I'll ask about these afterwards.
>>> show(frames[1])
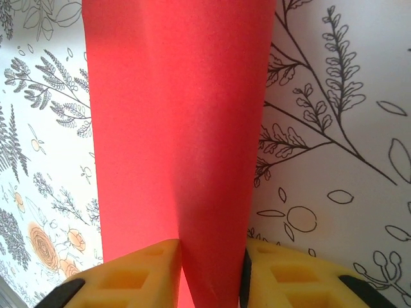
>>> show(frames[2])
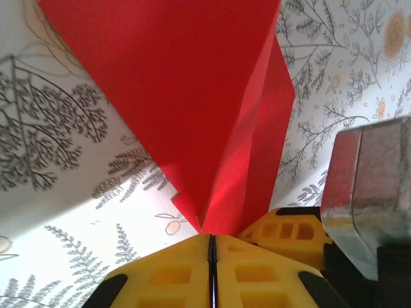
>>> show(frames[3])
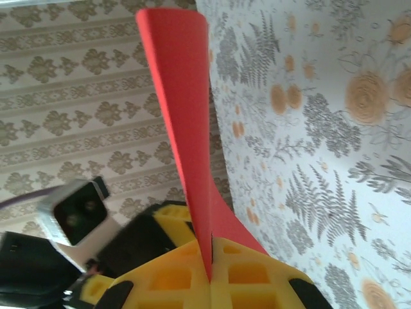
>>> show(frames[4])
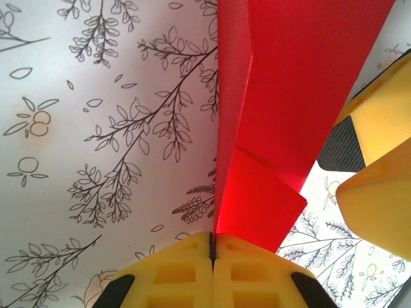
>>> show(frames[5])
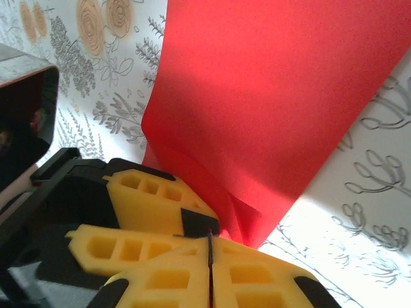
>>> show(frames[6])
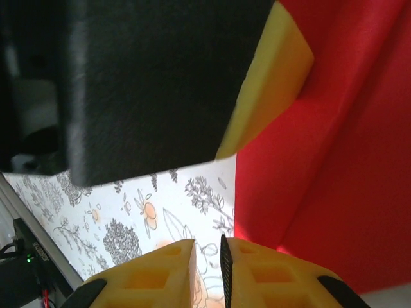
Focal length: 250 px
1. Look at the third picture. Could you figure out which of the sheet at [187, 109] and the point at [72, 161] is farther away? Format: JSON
{"result": "point at [72, 161]"}
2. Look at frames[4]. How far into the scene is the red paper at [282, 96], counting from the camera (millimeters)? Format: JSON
{"result_mm": 111}
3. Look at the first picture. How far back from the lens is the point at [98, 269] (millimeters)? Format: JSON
{"result_mm": 68}
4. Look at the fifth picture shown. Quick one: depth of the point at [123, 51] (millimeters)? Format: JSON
{"result_mm": 156}
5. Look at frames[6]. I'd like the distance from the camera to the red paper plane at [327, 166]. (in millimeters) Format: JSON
{"result_mm": 79}
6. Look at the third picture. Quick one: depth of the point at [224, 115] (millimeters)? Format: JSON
{"result_mm": 623}
